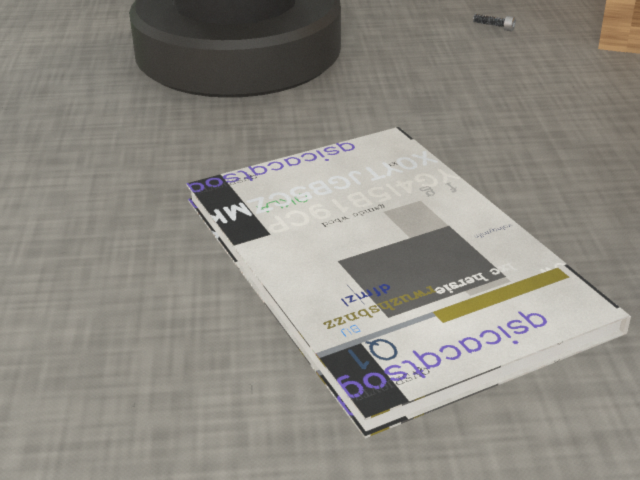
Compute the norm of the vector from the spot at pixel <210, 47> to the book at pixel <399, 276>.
20.3 cm
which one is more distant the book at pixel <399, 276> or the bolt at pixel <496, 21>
the bolt
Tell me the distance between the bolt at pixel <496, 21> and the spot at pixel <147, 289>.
32.9 cm
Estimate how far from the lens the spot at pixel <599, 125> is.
51.3 cm
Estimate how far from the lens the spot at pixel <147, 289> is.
40.1 cm
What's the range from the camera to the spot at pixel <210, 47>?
52.5 cm
